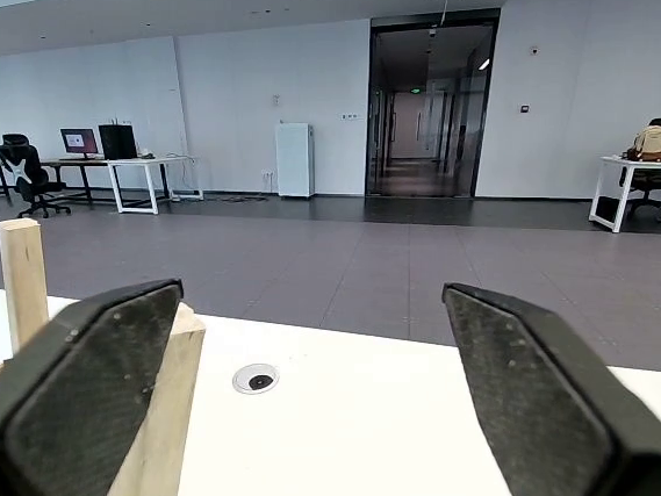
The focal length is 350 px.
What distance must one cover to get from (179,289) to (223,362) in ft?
1.30

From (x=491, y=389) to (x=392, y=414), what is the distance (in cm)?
33.2

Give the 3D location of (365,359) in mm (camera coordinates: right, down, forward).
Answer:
(46, 148, 461)

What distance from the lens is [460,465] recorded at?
1.038 ft

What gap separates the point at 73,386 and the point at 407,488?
0.32m

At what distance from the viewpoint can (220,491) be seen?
28.5 centimetres

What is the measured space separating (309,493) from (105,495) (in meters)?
0.28

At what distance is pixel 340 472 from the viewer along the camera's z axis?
307 mm

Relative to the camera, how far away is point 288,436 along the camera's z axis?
34.2cm

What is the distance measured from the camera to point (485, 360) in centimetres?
8.0

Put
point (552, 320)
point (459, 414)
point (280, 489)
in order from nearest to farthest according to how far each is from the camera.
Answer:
point (552, 320)
point (280, 489)
point (459, 414)

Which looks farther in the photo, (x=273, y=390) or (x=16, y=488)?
(x=273, y=390)

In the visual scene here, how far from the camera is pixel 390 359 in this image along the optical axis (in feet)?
1.51

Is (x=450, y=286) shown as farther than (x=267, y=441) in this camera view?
No

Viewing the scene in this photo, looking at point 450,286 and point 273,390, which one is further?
point 273,390

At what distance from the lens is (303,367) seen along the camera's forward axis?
445 millimetres

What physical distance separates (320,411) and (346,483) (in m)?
0.09

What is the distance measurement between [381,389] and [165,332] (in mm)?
366

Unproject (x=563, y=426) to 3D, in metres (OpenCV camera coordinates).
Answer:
(0.037, 0.029, 0.056)

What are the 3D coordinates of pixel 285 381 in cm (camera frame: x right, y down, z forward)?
(-5.5, 16.3, 42.0)

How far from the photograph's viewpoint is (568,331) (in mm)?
67

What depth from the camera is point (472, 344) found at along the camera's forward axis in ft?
0.28

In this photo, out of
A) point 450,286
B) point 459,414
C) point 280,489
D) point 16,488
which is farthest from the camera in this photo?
point 459,414
